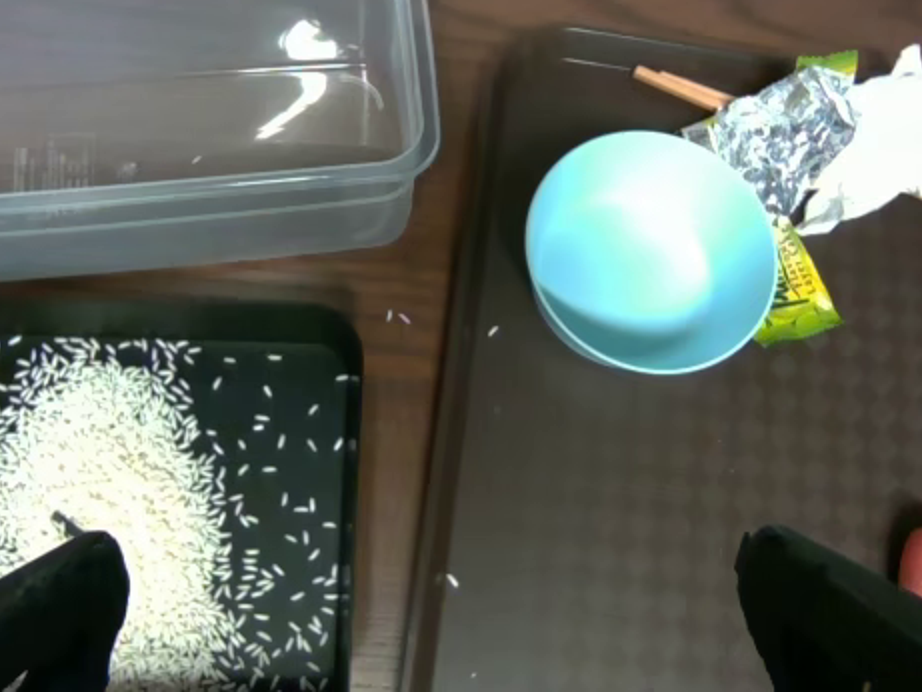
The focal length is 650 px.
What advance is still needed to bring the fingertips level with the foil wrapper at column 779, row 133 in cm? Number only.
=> 26.8
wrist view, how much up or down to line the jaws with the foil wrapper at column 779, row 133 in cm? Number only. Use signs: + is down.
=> -2.0
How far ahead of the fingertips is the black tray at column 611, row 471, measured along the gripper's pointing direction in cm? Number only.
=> 18.8
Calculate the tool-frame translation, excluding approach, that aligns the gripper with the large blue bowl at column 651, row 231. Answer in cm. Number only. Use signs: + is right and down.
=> [11.5, 3.1]
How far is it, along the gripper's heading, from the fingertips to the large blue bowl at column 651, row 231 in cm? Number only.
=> 26.6
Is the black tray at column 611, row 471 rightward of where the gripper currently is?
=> Yes
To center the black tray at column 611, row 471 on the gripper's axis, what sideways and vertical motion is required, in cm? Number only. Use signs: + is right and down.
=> [8.7, 13.0]
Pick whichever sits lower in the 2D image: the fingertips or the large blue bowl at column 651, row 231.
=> The fingertips
